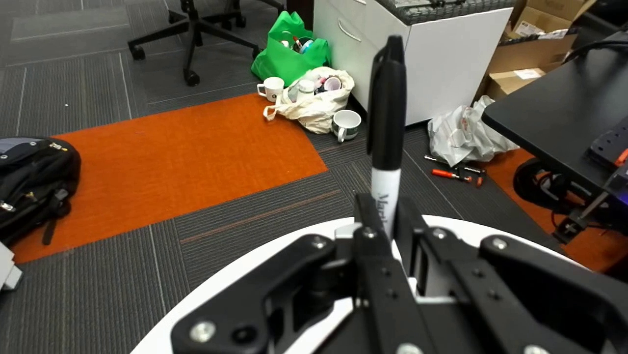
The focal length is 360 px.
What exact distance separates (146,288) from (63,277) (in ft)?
0.816

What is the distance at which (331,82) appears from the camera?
1.570 m

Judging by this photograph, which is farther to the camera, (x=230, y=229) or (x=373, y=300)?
(x=230, y=229)

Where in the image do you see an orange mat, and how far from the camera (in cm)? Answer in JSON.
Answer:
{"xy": [186, 167], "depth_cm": 137.1}

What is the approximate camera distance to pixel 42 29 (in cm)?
192.4

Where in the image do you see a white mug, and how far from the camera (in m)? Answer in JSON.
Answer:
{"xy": [273, 88], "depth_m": 1.585}

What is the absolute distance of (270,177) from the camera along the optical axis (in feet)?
4.497

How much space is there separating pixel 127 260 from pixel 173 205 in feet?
0.762

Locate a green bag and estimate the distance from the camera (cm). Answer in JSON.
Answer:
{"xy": [294, 56], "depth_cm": 159.5}

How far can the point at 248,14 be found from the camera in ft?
7.172

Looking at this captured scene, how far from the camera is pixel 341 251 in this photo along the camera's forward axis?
12.5cm

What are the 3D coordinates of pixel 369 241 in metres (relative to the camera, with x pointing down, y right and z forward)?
(0.022, 0.018, 0.123)

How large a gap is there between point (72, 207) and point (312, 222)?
0.814 metres

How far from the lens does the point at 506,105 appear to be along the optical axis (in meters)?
0.561

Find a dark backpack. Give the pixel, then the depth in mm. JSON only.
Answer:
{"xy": [39, 182], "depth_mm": 1145}

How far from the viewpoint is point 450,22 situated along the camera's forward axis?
1219 mm

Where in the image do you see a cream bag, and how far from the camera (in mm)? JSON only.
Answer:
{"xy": [314, 113], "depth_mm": 1483}

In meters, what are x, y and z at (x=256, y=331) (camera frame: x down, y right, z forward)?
(0.036, -0.014, 0.085)

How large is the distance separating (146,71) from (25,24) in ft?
2.738

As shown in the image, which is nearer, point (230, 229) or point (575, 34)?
point (230, 229)

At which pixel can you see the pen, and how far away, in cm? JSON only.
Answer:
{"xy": [387, 118], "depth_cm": 15.8}

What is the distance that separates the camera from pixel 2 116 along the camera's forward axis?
1470mm
